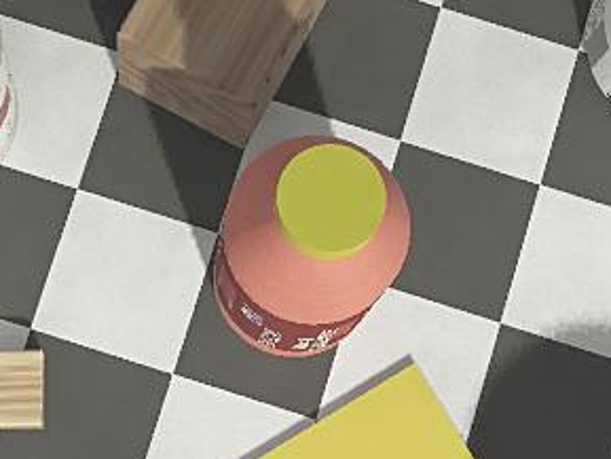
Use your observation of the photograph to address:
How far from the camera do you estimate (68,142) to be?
69.7 cm

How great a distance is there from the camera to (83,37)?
704 mm

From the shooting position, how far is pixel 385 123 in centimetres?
70.7

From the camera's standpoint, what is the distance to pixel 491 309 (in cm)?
69.9

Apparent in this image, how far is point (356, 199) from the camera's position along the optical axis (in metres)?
0.556

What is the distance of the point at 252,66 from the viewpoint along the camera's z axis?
639mm

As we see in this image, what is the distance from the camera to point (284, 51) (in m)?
0.641
